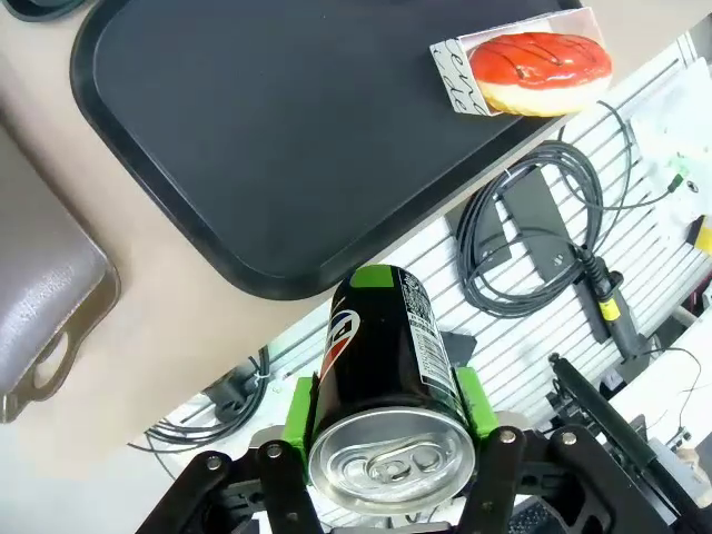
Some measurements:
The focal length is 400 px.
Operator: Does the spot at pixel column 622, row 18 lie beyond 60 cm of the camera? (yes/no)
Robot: No
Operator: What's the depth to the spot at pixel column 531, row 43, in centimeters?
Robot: Around 19.0 cm
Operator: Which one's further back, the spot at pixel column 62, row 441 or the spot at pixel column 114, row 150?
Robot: The spot at pixel column 62, row 441
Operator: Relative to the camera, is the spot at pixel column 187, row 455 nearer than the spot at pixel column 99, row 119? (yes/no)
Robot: No
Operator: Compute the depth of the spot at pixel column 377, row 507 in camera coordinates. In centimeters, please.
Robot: Around 11.5 cm
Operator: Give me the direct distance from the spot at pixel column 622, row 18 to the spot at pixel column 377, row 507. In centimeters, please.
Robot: Around 39.7 cm
